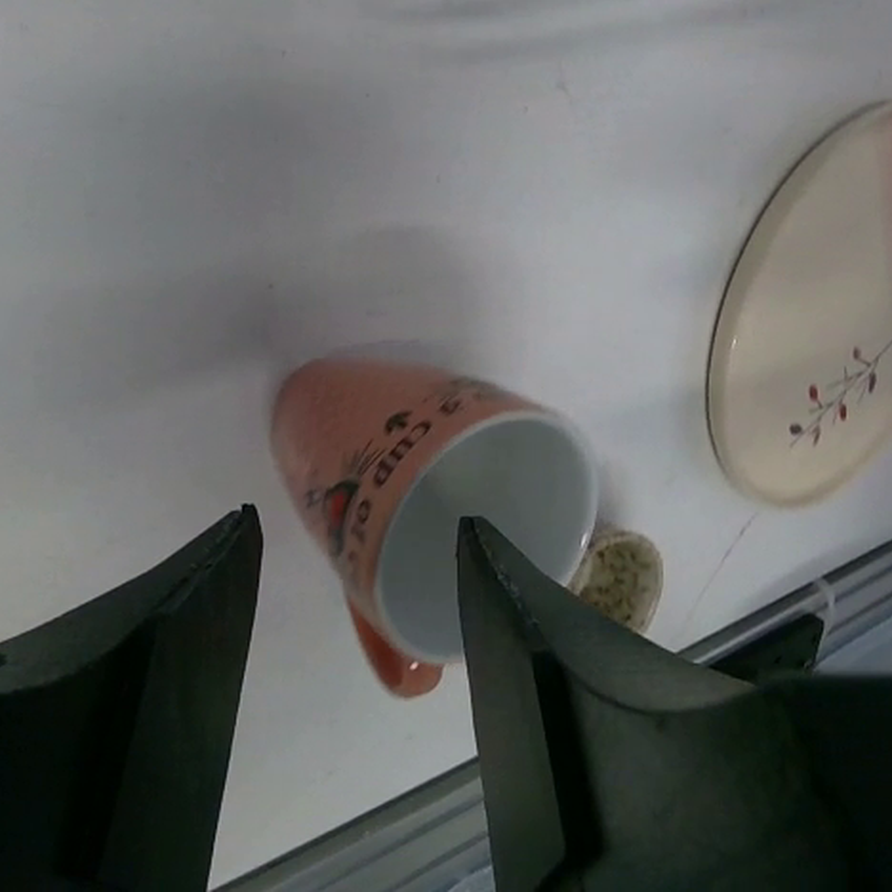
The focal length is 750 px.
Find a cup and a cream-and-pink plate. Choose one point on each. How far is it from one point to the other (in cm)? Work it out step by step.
Cup: at (391, 448), depth ≈ 17.0 cm
Cream-and-pink plate: at (849, 290), depth ≈ 37.3 cm
Gap across the image ≈ 24.5 cm
Depth gap = 37.3 - 17.0 = 20.3 cm
Total distance = sqrt(gap across the image^2 + depth gap^2) = sqrt(24.5^2 + 20.3^2) = 31.8 cm
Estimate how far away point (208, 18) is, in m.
0.188
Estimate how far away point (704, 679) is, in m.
0.070
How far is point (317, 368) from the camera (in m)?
0.229
